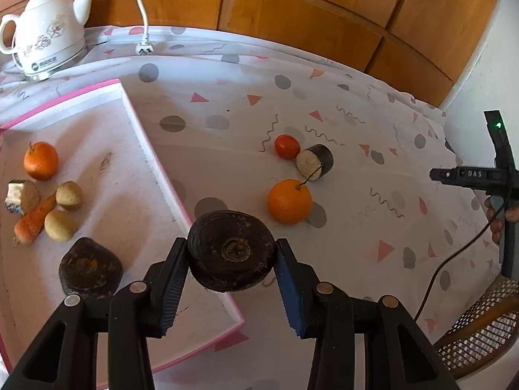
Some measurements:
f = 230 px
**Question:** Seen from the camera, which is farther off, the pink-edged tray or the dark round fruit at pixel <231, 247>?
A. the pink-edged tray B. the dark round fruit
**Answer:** A. the pink-edged tray

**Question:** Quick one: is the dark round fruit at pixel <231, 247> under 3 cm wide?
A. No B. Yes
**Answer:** A. No

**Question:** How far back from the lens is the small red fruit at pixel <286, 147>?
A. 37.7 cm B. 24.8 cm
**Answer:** B. 24.8 cm

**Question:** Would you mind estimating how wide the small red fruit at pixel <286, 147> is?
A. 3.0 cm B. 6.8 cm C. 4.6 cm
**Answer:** A. 3.0 cm

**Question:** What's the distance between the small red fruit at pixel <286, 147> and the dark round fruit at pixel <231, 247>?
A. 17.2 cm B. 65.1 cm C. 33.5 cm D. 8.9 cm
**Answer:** A. 17.2 cm

